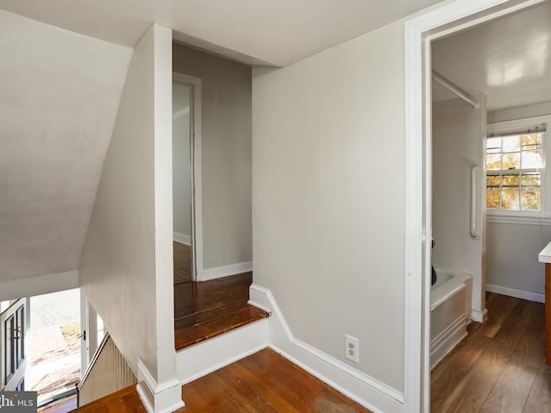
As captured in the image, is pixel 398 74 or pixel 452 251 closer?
pixel 398 74

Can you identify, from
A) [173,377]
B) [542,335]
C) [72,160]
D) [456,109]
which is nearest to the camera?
[173,377]

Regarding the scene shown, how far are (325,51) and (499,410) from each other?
2.26 metres

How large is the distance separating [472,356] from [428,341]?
3.69ft

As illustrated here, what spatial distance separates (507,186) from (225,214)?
318cm

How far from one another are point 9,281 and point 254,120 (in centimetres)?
280

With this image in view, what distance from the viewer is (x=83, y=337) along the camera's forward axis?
5.11 m

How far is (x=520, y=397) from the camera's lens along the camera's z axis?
1776 mm

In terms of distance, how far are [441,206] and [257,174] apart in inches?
80.2

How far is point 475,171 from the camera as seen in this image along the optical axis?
9.14 ft

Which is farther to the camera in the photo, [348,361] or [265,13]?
[348,361]

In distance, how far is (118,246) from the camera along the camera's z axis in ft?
6.81

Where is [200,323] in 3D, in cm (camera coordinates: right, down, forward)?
(-50, 80, 206)

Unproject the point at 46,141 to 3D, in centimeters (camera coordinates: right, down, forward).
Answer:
(-144, -41, 193)

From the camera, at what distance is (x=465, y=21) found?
4.23 ft

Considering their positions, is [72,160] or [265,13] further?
[72,160]

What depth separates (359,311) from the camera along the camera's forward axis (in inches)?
66.2

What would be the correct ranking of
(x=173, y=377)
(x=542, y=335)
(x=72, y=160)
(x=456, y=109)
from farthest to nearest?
(x=456, y=109) > (x=542, y=335) > (x=72, y=160) > (x=173, y=377)

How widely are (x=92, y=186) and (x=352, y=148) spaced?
2.02 m

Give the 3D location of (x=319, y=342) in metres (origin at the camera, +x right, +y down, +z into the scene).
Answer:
(0.28, 0.86, 1.91)

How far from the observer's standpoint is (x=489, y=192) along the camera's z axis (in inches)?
140

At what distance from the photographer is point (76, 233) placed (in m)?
2.83

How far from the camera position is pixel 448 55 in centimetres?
210
